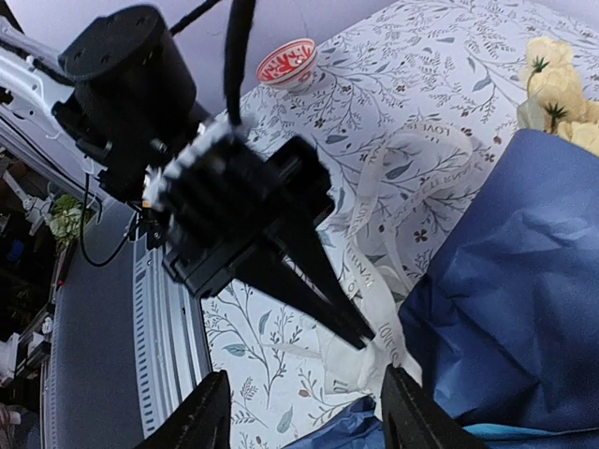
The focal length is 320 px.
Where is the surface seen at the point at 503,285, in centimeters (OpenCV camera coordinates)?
(13.7, 4.3, 18.4)

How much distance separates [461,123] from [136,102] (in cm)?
33.2

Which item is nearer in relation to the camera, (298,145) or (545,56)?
(298,145)

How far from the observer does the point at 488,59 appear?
0.349 meters

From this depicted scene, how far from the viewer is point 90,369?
1.449 feet

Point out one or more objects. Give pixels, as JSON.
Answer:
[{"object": "cream ribbon", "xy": [373, 281]}, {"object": "red-patterned bowl", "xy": [288, 62]}]

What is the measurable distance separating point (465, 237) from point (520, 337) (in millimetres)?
82

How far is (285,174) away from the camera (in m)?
0.163

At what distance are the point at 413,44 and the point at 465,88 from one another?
15.3cm

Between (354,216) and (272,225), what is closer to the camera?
(272,225)

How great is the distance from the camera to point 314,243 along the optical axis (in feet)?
0.497

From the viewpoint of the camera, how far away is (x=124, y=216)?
62.5 centimetres

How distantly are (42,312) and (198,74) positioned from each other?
0.715 metres

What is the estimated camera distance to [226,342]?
0.337 metres

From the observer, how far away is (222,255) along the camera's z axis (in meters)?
0.148

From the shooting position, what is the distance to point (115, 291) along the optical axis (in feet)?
1.646

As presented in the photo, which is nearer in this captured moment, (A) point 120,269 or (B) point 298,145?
(B) point 298,145

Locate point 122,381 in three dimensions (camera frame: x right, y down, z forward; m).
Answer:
(-0.269, 0.238, 0.387)
